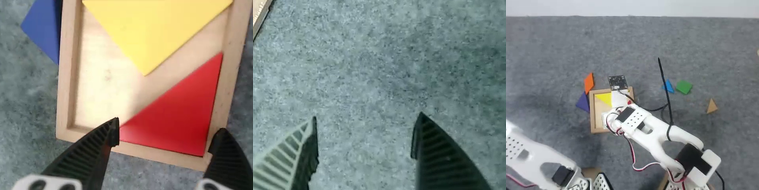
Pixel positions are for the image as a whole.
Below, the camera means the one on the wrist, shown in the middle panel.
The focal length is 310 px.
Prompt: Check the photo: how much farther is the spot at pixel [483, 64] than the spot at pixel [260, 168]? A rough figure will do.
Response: 9 centimeters

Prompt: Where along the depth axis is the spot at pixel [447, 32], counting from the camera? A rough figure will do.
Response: 18 centimeters

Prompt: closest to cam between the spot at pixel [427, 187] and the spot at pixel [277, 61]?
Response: the spot at pixel [427, 187]

